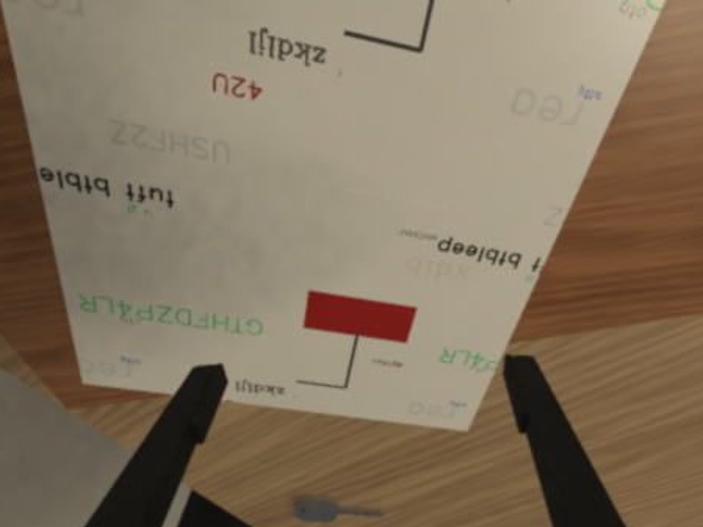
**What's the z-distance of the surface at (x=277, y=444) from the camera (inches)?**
11.0in from the camera.

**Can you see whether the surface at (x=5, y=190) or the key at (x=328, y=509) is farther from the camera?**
Farther: the key at (x=328, y=509)

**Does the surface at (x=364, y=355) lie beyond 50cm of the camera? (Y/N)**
N

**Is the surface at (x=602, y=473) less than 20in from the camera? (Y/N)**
Y

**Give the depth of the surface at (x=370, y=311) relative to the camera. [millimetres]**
Approximately 214mm.

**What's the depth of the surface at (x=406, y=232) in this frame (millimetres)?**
I'd say 188mm.

